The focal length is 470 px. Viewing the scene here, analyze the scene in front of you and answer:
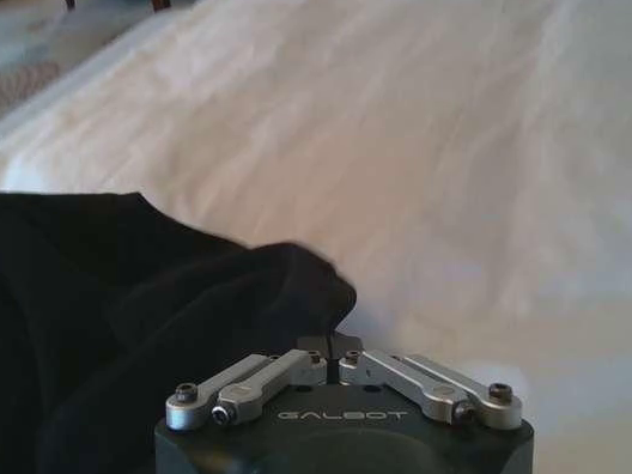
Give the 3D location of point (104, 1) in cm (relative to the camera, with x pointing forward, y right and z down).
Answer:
(333.1, -153.1, -170.8)

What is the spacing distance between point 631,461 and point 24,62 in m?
3.306

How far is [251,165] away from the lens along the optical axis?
0.486m

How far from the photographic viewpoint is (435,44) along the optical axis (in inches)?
24.40

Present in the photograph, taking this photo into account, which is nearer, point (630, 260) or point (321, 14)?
point (630, 260)

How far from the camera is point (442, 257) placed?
0.369 meters

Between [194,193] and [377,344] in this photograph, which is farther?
[194,193]

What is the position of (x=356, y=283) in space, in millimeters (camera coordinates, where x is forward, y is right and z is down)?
(363, 31, 35)

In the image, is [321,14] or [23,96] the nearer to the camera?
[321,14]

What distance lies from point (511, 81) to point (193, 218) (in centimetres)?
37.7

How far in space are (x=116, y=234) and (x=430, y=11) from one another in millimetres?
586

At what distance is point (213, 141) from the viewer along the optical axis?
52.3 cm

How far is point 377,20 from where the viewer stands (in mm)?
702

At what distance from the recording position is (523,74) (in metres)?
0.529

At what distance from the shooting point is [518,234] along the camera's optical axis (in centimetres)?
37.5

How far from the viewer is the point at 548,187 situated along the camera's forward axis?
40.4 cm

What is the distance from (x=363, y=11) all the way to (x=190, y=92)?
314 millimetres
